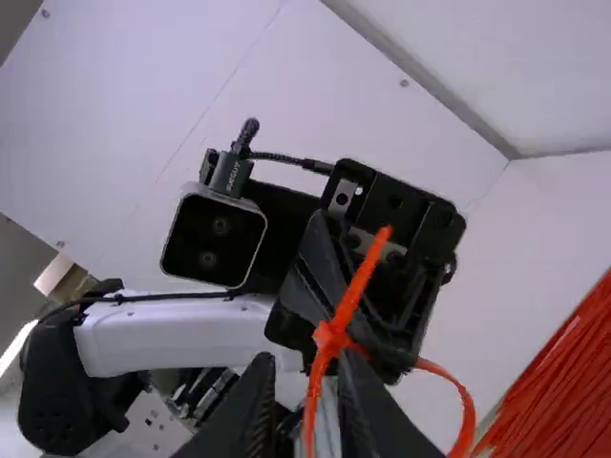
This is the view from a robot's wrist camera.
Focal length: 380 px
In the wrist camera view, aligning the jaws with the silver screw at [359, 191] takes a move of 2.6 cm right and 0.9 cm up.
